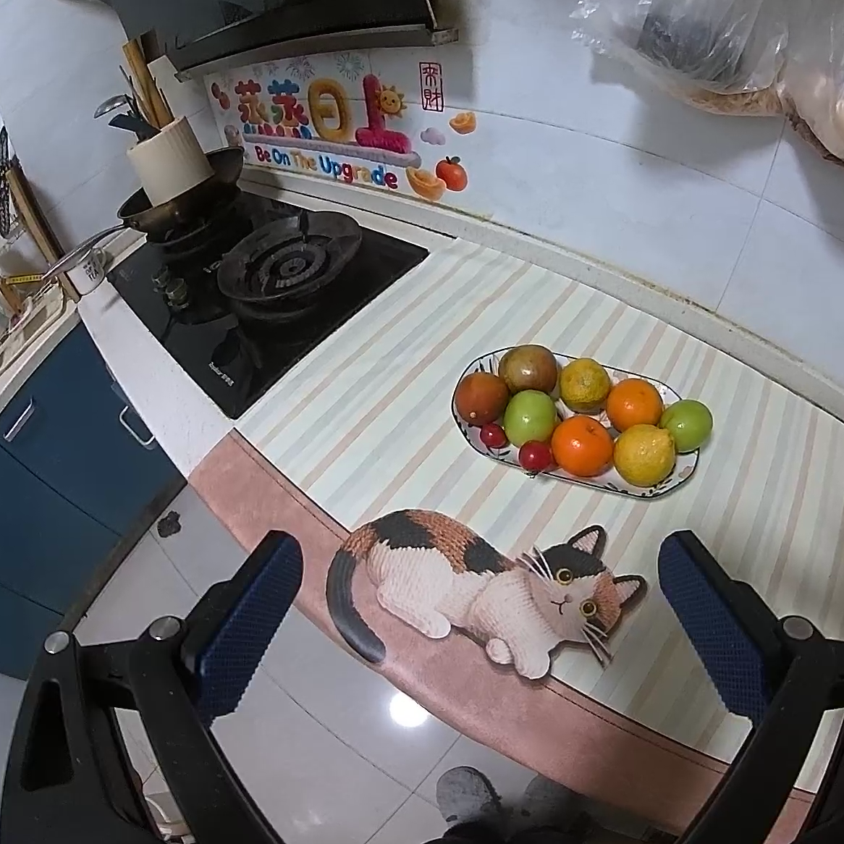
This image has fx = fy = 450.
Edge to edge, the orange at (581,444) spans 6.1 cm.
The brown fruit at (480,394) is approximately 5.3 cm in width.
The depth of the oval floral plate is 43.5 cm.
